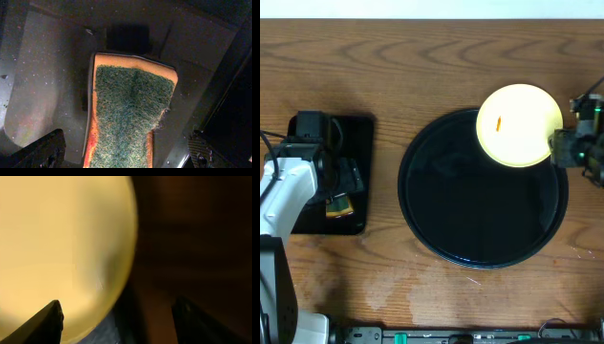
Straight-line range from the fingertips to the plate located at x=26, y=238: 11.7 cm.
